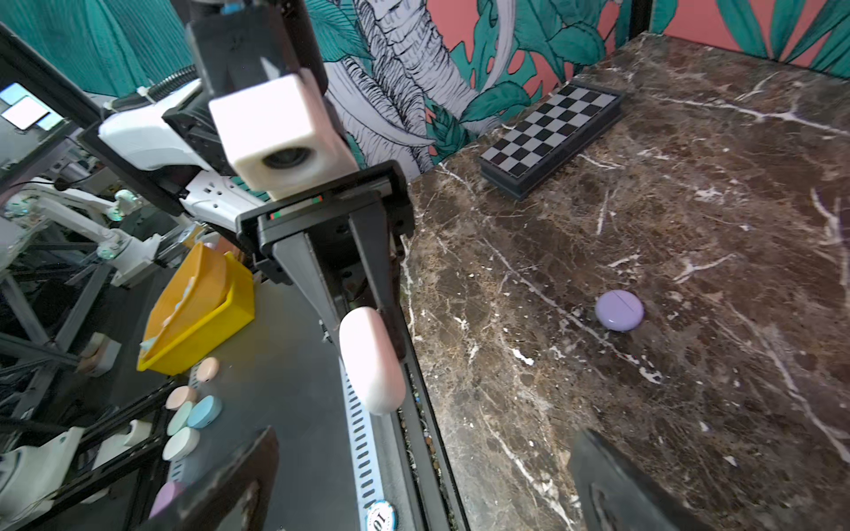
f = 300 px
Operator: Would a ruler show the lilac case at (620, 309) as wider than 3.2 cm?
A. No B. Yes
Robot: B
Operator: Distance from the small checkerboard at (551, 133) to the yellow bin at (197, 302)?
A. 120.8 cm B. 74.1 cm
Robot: B
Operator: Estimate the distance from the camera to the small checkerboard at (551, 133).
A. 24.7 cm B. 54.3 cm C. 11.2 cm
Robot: B
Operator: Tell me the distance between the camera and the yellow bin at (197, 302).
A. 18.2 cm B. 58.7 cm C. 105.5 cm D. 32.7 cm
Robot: B
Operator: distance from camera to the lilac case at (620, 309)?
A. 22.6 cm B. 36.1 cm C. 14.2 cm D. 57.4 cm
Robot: B
